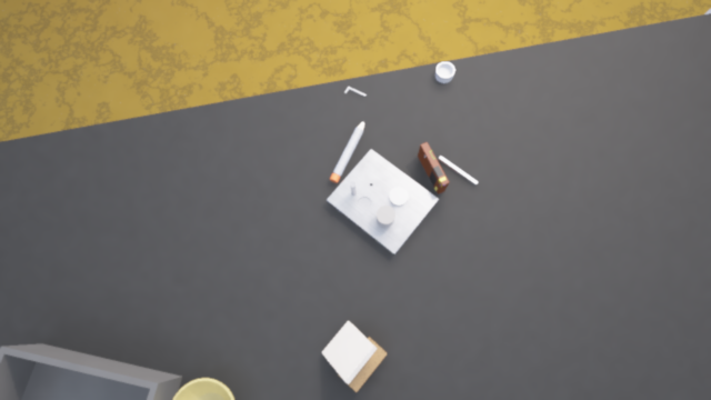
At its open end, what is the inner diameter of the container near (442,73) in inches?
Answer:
1
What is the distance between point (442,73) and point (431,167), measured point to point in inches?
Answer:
8
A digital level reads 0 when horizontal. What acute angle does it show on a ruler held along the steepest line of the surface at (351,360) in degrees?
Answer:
45
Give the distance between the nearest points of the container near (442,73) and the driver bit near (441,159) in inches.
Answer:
6
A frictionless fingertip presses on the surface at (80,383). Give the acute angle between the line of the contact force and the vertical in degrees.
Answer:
0
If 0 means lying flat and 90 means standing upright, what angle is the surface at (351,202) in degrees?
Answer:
1
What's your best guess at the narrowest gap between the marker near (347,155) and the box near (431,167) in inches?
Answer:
4
